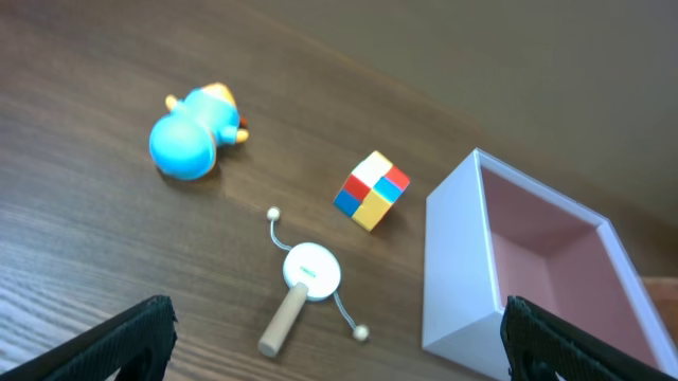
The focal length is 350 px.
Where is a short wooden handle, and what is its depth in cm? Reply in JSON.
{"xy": [271, 340], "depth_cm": 23.4}
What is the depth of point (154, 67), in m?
0.378
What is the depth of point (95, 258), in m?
0.236
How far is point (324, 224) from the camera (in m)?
0.339
